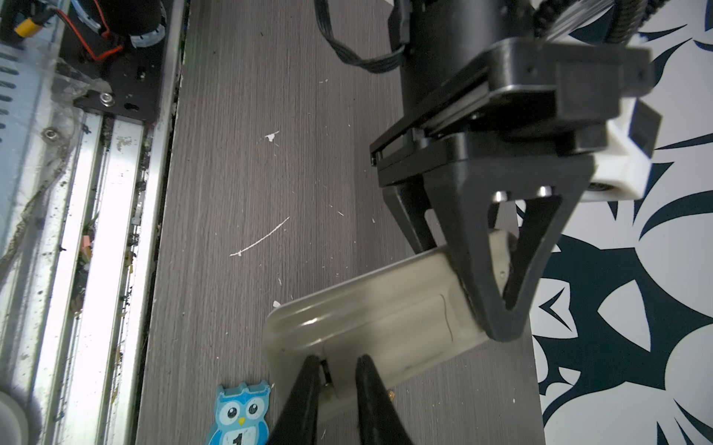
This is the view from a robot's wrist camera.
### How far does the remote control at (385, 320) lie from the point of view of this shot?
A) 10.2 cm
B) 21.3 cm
A

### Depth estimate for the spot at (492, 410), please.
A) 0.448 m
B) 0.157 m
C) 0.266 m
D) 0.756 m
A

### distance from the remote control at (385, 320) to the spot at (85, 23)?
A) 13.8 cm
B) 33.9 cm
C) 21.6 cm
B

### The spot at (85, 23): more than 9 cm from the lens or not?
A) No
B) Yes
B

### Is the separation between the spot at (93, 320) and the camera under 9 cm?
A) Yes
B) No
B

